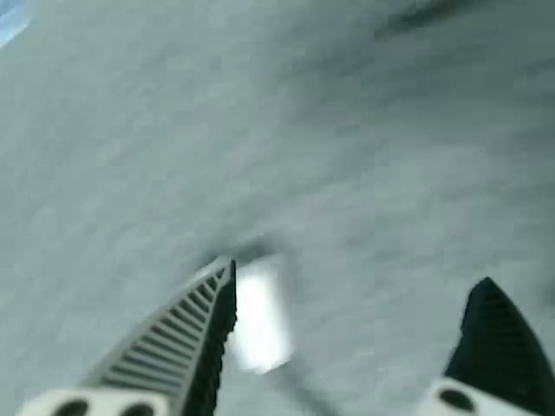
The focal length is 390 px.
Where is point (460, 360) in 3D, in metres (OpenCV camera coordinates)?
(0.040, 0.033, 0.083)

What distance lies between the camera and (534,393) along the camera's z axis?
2.90 inches

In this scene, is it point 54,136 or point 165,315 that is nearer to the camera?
point 165,315

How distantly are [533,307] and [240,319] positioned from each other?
0.505 ft

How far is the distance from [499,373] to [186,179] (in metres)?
0.177

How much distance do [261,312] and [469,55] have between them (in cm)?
16.9

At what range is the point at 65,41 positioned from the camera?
224 mm

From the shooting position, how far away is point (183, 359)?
3.33 inches

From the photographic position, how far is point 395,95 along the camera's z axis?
7.42 inches

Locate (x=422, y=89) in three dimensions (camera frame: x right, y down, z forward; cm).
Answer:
(7.2, -5.3, 18.5)

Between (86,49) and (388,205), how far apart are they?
0.186 metres

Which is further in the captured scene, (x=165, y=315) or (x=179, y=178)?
(x=179, y=178)

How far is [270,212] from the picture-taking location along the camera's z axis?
0.702 ft

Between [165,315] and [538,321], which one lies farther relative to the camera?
[538,321]

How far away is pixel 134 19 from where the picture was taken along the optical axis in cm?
21.2

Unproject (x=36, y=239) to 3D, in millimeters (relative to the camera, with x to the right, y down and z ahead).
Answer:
(-150, 23, 256)

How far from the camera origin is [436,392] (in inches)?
2.86

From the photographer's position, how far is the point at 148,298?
0.247 meters

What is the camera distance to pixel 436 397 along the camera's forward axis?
0.072 metres

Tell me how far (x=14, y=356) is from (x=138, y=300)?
0.388 ft
